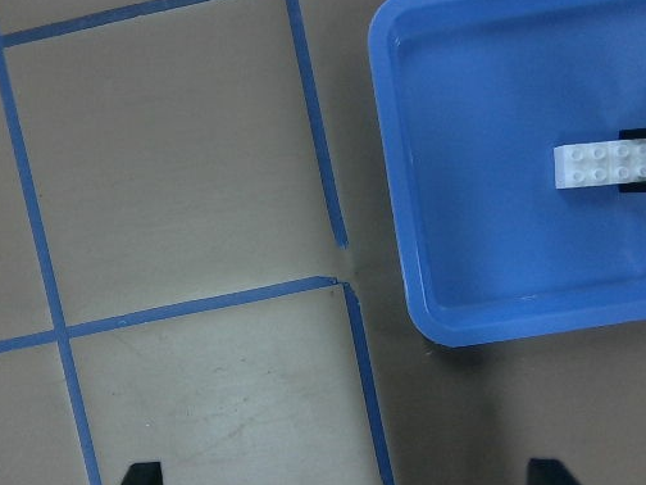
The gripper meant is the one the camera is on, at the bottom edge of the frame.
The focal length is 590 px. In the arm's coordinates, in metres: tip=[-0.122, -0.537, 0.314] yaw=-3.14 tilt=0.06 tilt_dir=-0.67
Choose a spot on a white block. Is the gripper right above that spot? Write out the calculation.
White block: at (610, 162)
Where the gripper would land: (337, 298)
Gap right in the picture ≈ 0.203 m
Gap up in the picture ≈ 0.105 m
Picture right, in the arm's axes = (cos(yaw), sin(yaw)) = (cos(-3.14), sin(-3.14)) = (-1.000, -0.002)
Picture up, in the arm's axes = (-sin(yaw), cos(yaw)) = (0.002, -1.000)
Move = gap right * picture right + gap up * picture up = 0.203 * (-1.000, -0.002) + 0.105 * (0.002, -1.000) = (-0.203, -0.105) m
New position = tip + move = (-0.122, -0.537) + (-0.203, -0.105) = (-0.325, -0.642) m
Length of the move = sqrt((-0.203)^2 + (-0.105)^2) = 0.229 m
Lined up (within 0.02 m)? 0.229 >= 0.02, so no
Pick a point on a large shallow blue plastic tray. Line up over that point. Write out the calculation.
Large shallow blue plastic tray: at (499, 68)
Where the gripper would land: (337, 298)
Gap right in the picture ≈ 0.125 m
Gap up in the picture ≈ 0.179 m
Picture right, in the arm's axes = (cos(yaw), sin(yaw)) = (cos(-3.14), sin(-3.14)) = (-1.000, -0.002)
Picture up, in the arm's axes = (-sin(yaw), cos(yaw)) = (0.002, -1.000)
Move = gap right * picture right + gap up * picture up = 0.125 * (-1.000, -0.002) + 0.179 * (0.002, -1.000) = (-0.125, -0.179) m
New position = tip + move = (-0.122, -0.537) + (-0.125, -0.179) = (-0.247, -0.716) m
Length of the move = sqrt((-0.125)^2 + (-0.179)^2) = 0.218 m
Lined up already (within 0.02 m)? 0.218 >= 0.02, so no
